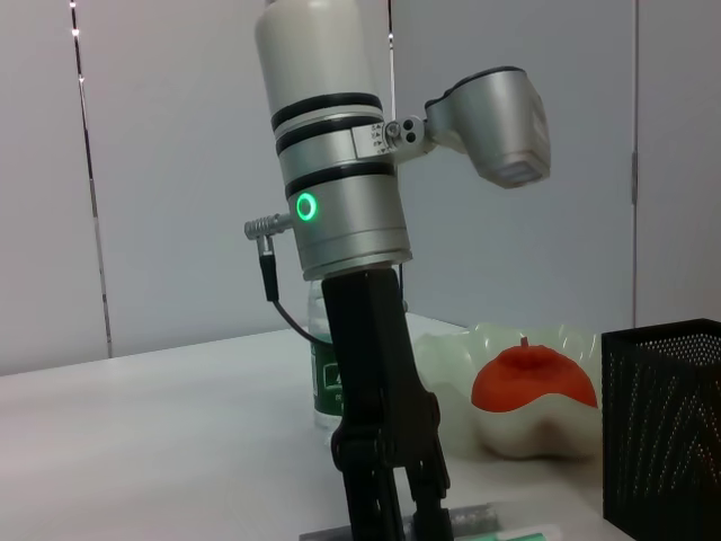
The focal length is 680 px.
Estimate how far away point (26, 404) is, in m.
0.671
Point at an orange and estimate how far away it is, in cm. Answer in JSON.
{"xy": [535, 378], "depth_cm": 48.3}
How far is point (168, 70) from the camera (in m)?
0.843
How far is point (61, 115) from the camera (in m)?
0.797
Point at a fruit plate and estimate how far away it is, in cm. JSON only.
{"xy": [507, 433], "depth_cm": 45.1}
